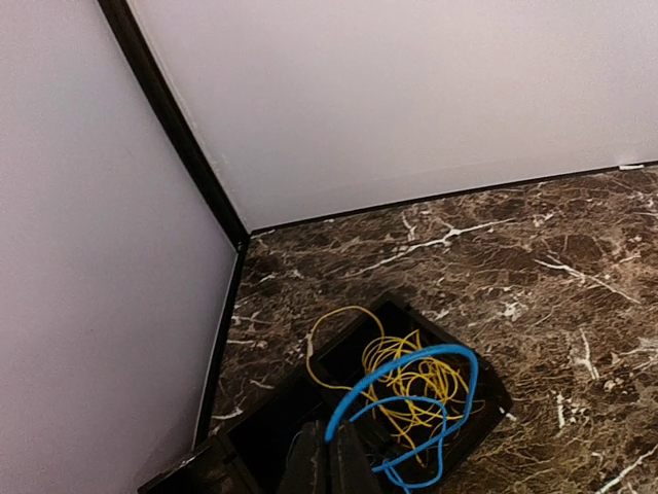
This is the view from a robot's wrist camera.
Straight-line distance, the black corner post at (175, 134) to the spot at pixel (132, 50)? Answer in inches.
6.2

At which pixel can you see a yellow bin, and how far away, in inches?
no yellow bin in this image

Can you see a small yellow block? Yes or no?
no

